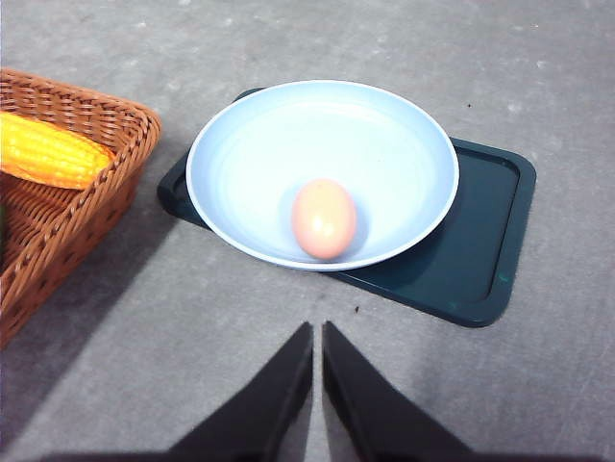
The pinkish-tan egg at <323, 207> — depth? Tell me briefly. The pinkish-tan egg at <323, 207> has a depth from the camera of 28 centimetres.
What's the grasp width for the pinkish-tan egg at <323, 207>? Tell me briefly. To grasp the pinkish-tan egg at <323, 207>, the gripper must open about 4 centimetres.
